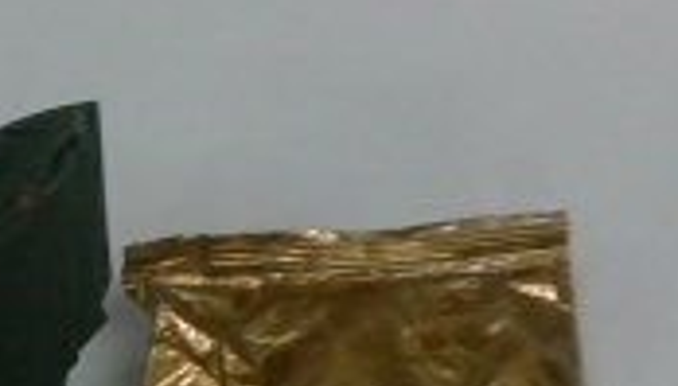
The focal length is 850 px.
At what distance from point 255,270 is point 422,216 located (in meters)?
0.055

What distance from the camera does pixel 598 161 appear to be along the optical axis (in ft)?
0.746

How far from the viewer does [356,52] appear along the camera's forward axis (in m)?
0.243

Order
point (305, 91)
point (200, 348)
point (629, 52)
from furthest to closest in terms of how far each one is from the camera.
point (629, 52) → point (305, 91) → point (200, 348)

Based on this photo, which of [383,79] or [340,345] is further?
[383,79]

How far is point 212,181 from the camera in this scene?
0.695ft

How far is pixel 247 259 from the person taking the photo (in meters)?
0.175

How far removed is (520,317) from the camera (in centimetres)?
17.3

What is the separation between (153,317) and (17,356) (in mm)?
89

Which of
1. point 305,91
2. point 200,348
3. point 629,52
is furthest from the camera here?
point 629,52

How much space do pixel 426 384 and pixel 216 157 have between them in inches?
3.36

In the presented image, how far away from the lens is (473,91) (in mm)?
238

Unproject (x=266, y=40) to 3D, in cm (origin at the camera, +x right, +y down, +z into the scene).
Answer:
(-2.1, -4.4, 24.2)

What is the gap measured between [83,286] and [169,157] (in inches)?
5.03

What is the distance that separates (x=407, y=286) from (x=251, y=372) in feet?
0.122

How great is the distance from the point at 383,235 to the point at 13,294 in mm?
117

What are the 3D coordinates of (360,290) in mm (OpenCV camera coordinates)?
(4, 20, 174)

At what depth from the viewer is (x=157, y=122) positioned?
0.221 m

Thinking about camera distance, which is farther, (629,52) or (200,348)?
(629,52)

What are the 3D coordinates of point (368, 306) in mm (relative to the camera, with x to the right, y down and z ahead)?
(6, 22, 171)

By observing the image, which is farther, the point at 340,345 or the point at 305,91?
the point at 305,91

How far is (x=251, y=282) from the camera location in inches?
6.76

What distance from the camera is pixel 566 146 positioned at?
9.03 inches
